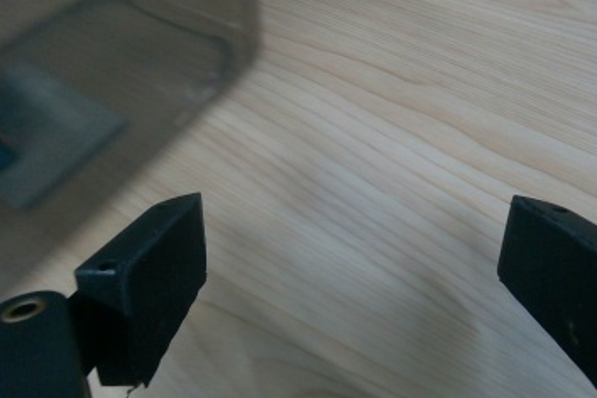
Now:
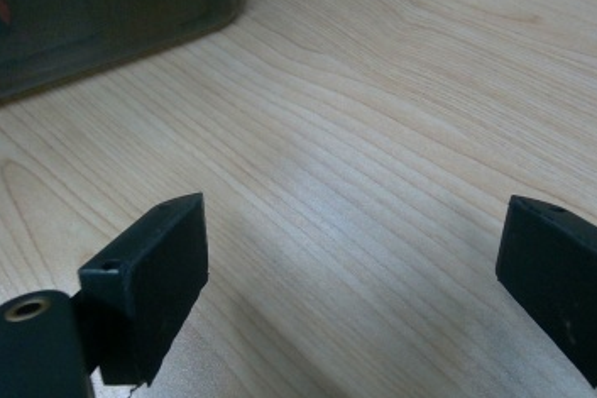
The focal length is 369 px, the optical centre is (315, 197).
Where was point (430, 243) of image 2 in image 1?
[240, 92]
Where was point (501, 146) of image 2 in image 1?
[308, 28]
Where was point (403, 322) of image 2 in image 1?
[211, 140]
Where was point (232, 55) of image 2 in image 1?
out of view
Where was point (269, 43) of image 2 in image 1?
out of view
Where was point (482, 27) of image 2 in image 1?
out of view
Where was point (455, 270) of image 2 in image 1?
[256, 106]
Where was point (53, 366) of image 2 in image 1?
on the gripper
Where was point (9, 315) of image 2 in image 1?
on the gripper
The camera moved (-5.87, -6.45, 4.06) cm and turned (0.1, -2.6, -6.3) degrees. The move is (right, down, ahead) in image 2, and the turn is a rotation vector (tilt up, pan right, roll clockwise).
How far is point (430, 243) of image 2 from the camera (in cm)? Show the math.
Same point in image 1: (240, 92)
Lens distortion: small
Without the rotation = (240, 92) rotated by (-0.1, 2.6, 6.3) degrees = (269, 87)
Disparity in x = 269 - 430 = -161 px
Pixels from centre = 269 - 315 = -46 px
Depth = (focal length · move right - pixels from centre · move ahead) / disparity = (369 · (-5.87) - (-46) · 4.06) / (-161) = (-2166.03 - (-186.76)) / (-161) = -1979.27 / (-161) = 12.3 cm
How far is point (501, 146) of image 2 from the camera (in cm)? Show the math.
Same point in image 1: (308, 28)
Lens distortion: small
Without the rotation = (308, 28) rotated by (-0.1, 2.6, 6.3) degrees = (343, 30)
Disparity in x = 343 - 501 = -158 px
Pixels from centre = 343 - 315 = 28 px
Depth = (focal length · move right - pixels from centre · move ahead) / disparity = (369 · (-5.87) - 28 · 4.06) / (-158) = (-2166.03 - 113.68) / (-158) = -2279.71 / (-158) = 14.4 cm
